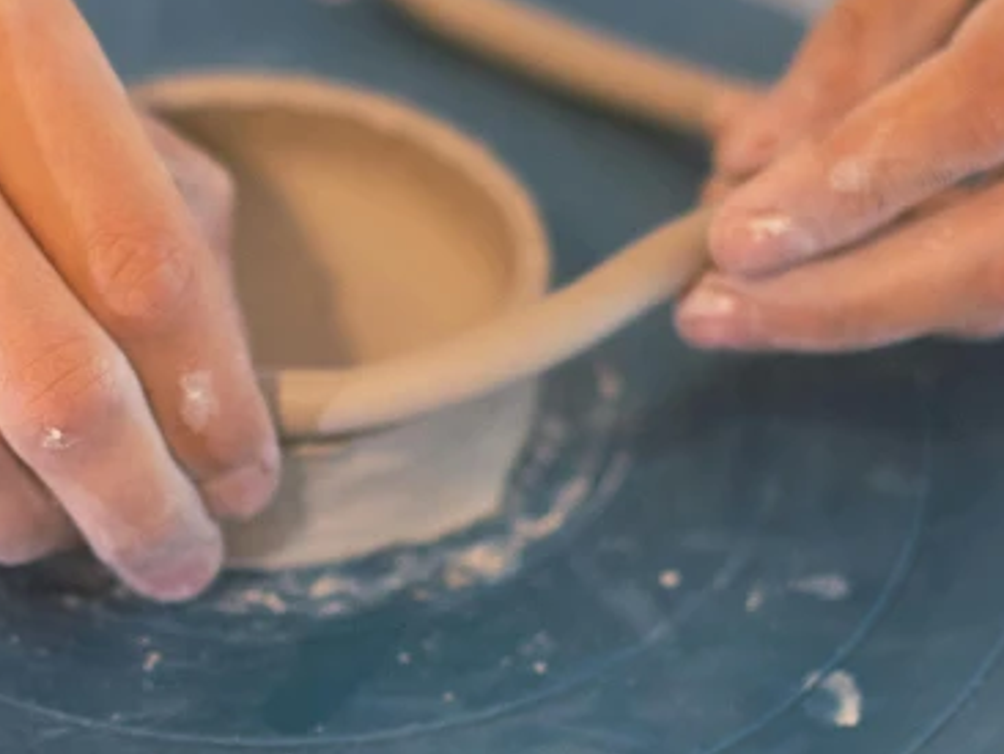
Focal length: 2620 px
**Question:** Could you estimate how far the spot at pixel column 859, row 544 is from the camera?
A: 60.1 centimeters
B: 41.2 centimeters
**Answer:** B

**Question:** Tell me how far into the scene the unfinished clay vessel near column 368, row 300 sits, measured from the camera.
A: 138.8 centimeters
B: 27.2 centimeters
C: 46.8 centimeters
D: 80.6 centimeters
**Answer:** C

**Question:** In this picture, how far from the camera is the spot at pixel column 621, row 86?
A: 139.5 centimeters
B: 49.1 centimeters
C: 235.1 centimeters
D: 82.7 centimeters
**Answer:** B

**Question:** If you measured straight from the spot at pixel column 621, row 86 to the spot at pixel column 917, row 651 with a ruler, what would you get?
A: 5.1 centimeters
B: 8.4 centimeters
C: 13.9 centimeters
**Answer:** C

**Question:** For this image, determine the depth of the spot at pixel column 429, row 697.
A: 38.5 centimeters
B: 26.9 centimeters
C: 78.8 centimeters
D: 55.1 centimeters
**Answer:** A

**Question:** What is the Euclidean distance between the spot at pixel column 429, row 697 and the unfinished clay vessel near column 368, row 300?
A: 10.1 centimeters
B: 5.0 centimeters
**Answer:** A

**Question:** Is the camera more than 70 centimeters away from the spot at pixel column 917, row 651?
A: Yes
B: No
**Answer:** B

